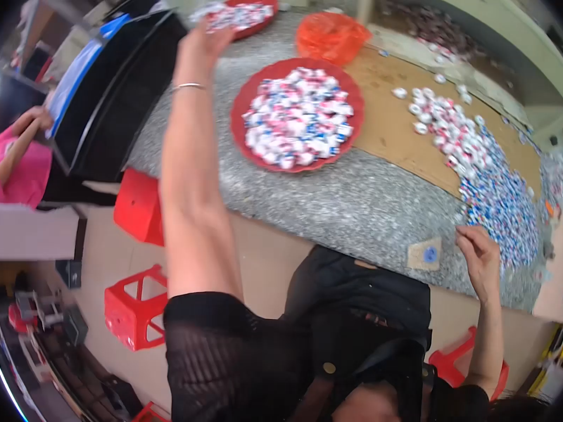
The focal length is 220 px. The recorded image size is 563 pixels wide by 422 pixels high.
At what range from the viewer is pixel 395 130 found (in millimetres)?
358

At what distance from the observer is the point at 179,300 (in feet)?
0.564

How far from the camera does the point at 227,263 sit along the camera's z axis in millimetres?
216

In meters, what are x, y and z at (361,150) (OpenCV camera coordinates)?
(0.150, -0.112, 0.376)

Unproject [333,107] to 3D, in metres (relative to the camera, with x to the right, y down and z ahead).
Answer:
(0.095, -0.189, 0.354)

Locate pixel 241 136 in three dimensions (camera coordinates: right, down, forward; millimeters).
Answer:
(-75, -138, 380)

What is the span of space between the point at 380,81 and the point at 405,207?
0.274 metres

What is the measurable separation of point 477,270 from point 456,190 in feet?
0.580

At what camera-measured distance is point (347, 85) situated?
1.147ft

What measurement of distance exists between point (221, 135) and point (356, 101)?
0.911 feet

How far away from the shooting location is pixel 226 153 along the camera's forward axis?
0.426 meters

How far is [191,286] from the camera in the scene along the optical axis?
0.570 feet

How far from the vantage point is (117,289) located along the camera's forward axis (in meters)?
0.817

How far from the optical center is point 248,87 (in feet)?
1.264

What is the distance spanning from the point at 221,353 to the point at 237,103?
41.4cm

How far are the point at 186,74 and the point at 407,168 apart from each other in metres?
0.397

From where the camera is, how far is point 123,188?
2.588ft
